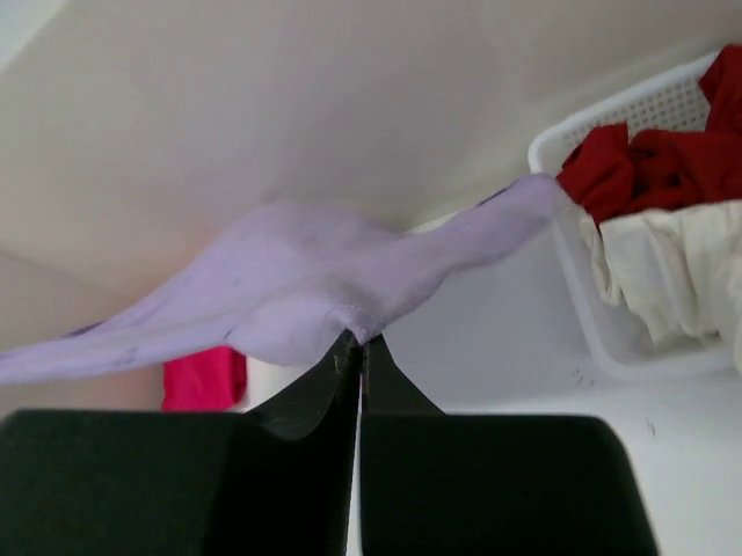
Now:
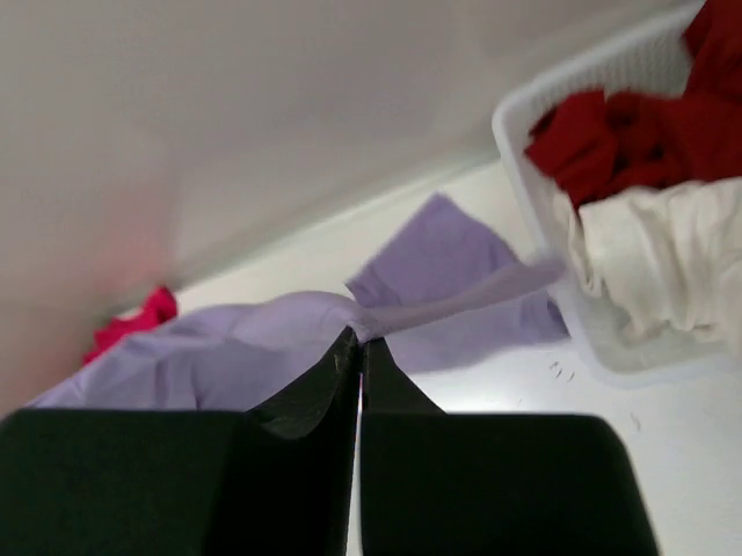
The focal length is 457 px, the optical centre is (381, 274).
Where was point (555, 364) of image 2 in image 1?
[577, 371]
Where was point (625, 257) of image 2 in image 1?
[640, 269]
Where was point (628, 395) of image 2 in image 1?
[645, 403]
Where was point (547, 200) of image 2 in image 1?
[574, 221]
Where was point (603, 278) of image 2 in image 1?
[620, 287]
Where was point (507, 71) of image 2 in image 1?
[541, 108]
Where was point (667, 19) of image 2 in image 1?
[686, 67]
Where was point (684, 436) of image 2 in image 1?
[698, 444]
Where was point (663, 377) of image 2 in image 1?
[668, 373]
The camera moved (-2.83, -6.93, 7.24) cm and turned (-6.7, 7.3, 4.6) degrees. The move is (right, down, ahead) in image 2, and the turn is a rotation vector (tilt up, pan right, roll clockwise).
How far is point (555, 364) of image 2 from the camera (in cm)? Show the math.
Match in image 1: (577, 371)
Lens distortion: small
Without the rotation = (577, 371) rotated by (6.7, -7.3, -4.6) degrees = (513, 300)
Shift in y = 300 - 364 = -64 px
Pixels from centre = 300 - 274 = 26 px
Depth = (focal length · move down - pixels from centre · move ahead) / shift = (457 · (-6.93) - 26 · 7.24) / (-64) = (-3167.01 - 188.24) / (-64) = -3355.25 / (-64) = 52.4 cm
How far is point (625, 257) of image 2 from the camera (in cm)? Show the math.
Match in image 1: (640, 269)
Lens distortion: small
Without the rotation = (640, 269) rotated by (6.7, -7.3, -4.6) degrees = (567, 200)
Shift in x = 567 - 625 = -58 px
Pixels from centre = 567 - 381 = 186 px
Depth = (focal length · move right - pixels from centre · move ahead) / shift = (457 · (-2.83) - 186 · 7.24) / (-58) = (-1293.31 - 1346.64) / (-58) = -2639.95 / (-58) = 45.5 cm
